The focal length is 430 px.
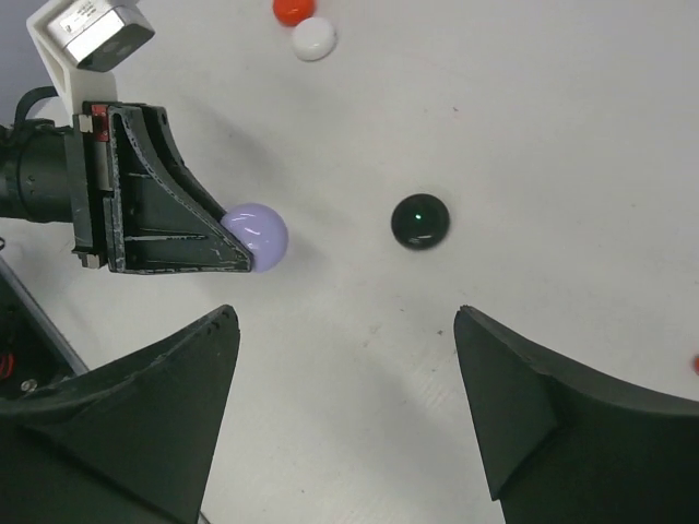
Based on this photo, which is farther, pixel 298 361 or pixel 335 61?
pixel 335 61

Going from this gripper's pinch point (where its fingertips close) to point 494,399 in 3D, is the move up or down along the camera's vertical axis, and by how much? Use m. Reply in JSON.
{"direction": "down", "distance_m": 0.018}

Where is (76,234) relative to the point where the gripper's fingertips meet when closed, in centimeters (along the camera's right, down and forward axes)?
(-16.2, -3.6, 10.1)

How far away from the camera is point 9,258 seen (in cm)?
49.0

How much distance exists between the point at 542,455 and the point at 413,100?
38.1 centimetres

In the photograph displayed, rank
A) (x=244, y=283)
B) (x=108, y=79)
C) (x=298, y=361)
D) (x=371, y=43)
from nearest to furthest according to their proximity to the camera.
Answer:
(x=108, y=79), (x=298, y=361), (x=244, y=283), (x=371, y=43)

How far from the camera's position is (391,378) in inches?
13.17

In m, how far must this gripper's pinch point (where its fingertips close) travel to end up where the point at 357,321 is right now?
0.208

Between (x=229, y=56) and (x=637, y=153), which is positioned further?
(x=229, y=56)

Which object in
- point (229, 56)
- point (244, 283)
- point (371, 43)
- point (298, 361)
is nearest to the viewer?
point (298, 361)

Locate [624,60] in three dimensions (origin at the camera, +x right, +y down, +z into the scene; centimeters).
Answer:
(23.8, -17.8, 36.7)

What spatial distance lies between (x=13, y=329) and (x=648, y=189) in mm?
608

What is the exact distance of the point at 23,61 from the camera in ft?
1.950

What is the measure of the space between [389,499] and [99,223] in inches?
10.66

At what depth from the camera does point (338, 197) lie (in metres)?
0.398

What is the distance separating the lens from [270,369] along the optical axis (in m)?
0.362

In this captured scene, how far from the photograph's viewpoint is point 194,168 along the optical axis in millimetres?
456

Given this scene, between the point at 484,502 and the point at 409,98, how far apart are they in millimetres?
350

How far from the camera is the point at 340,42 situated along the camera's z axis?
1.503 ft

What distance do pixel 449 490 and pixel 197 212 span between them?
25.8 centimetres

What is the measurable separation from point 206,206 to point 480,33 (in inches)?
12.51

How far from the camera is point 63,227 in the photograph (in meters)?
0.480

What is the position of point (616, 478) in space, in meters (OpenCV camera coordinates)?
(0.039, 0.032, 0.062)

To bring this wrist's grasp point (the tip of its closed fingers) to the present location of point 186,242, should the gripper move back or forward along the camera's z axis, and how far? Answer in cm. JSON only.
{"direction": "forward", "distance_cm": 12.6}

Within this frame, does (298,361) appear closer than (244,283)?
Yes

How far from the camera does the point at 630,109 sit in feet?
1.154

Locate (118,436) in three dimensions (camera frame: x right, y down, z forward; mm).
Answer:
(-40, 30, 73)
